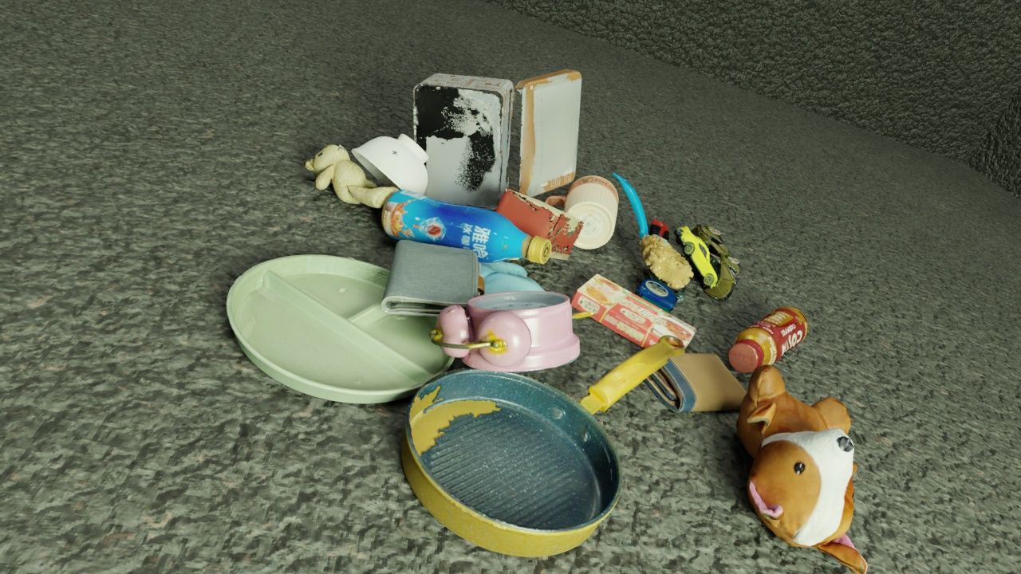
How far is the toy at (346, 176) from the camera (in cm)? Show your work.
Endpoints: (314, 155), (381, 207)
Physical size ≈ 11.3 cm
Size in pixels = √((381 - 314)² + (207 - 155)²) = 85 px
Focal length ≈ 730 px
Depth = focal length · physical size / size in pixels = 730 · 11.3 / 85 = 97.0 cm
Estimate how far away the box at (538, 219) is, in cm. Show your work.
Endpoints: (497, 205), (575, 242)
Physical size ≈ 11.6 cm
Size in pixels = √((575 - 497)² + (242 - 205)²) = 86 px
Depth = focal length · physical size / size in pixels = 730 · 11.6 / 86 = 98.5 cm
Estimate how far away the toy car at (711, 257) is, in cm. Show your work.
Endpoints: (687, 226), (725, 299)
Physical size ≈ 12.9 cm
Size in pixels = √((725 - 687)² + (299 - 226)²) = 82 px
Depth = focal length · physical size / size in pixels = 730 · 12.9 / 82 = 114.8 cm
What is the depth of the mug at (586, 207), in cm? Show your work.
Endpoints: (573, 182), (608, 241)
Physical size ≈ 10.6 cm
Size in pixels = √((608 - 573)² + (241 - 182)²) = 69 px
Depth = focal length · physical size / size in pixels = 730 · 10.6 / 69 = 112.1 cm
